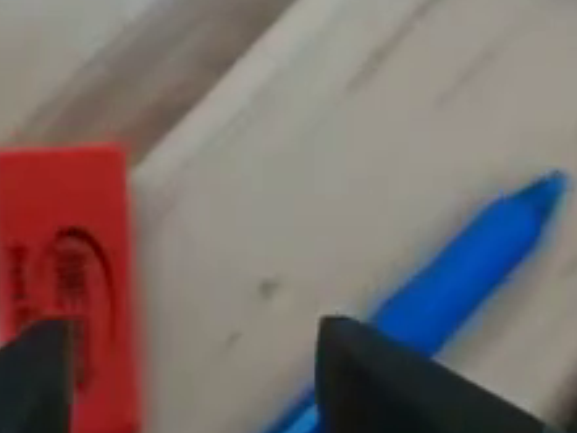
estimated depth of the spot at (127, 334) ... 130 mm
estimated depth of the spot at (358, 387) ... 93 mm
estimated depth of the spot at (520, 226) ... 156 mm
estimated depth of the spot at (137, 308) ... 134 mm
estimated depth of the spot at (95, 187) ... 125 mm
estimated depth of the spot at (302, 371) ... 148 mm
